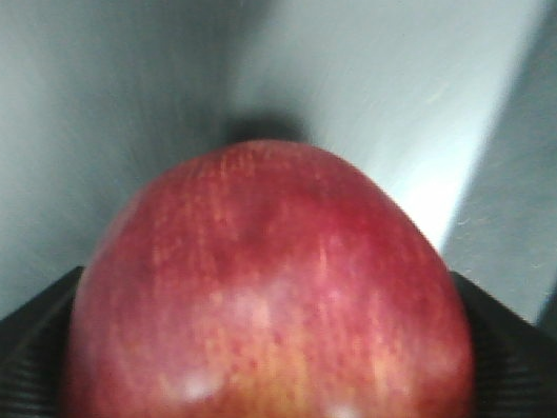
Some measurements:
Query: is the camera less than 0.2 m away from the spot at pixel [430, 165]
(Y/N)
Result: Y
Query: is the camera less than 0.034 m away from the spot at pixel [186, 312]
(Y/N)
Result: N
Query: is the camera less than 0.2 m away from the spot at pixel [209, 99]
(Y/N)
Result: Y
